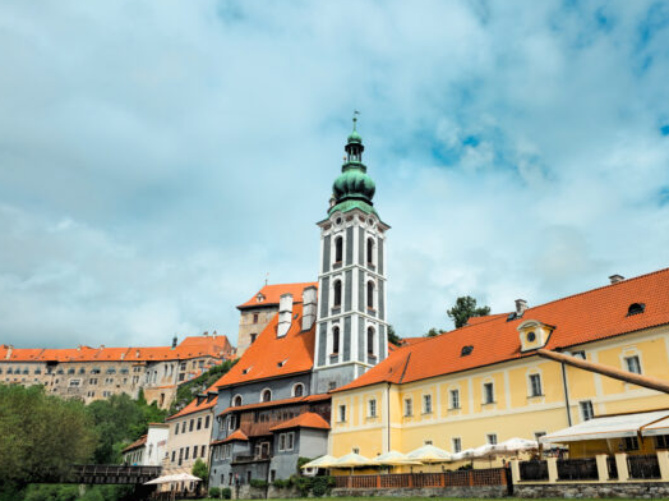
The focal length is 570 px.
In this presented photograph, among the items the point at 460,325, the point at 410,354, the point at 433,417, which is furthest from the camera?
the point at 460,325

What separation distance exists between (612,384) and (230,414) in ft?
107

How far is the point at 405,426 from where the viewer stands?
36.4 metres

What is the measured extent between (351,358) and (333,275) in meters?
8.19

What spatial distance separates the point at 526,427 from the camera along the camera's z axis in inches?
1137

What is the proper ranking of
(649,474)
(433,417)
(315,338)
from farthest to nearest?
(315,338)
(433,417)
(649,474)

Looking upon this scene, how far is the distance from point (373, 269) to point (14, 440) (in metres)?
30.7

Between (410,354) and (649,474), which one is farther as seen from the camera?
(410,354)

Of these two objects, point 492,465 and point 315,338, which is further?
point 315,338

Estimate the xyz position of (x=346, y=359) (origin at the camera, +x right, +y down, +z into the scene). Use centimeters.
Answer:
(96, 848, 4397)

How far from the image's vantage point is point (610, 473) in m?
19.3

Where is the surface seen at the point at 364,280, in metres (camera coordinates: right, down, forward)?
(2.55, 2.55, 47.76)

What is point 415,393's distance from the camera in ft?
119

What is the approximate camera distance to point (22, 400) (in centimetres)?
4877

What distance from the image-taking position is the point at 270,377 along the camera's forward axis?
47.8 m

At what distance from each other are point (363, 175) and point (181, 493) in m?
32.2

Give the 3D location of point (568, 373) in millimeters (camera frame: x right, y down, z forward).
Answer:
(11726, 6178, 27944)

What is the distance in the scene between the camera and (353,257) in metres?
47.9

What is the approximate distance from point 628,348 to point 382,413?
16292mm

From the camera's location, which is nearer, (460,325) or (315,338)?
(315,338)

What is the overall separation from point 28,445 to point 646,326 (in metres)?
42.8

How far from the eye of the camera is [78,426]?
170 ft

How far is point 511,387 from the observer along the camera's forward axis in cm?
3035
